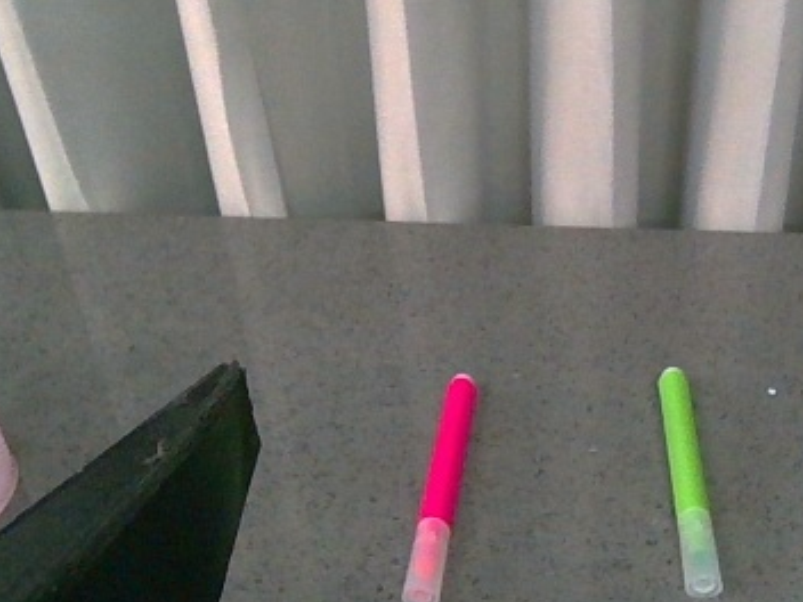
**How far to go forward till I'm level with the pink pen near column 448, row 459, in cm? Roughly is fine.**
24 centimetres

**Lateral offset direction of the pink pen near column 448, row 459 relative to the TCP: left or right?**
Left

